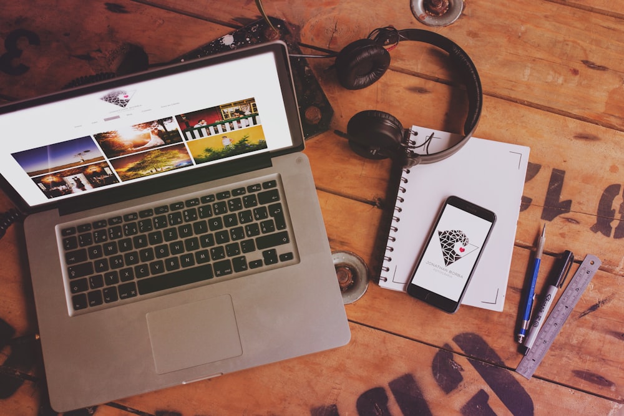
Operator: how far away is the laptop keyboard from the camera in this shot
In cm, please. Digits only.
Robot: 59.1
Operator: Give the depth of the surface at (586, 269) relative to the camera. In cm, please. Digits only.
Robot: 63.3
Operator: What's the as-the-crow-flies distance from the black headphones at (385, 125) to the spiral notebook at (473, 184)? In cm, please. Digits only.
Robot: 14.1
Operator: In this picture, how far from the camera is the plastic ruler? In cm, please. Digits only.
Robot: 62.5
